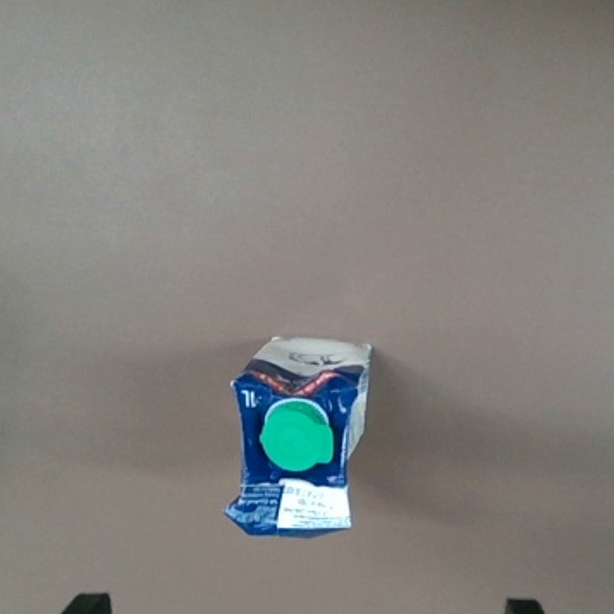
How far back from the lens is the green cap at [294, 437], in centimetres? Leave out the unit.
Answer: 30.1
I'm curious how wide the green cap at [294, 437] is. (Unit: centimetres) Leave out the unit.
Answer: 3.2
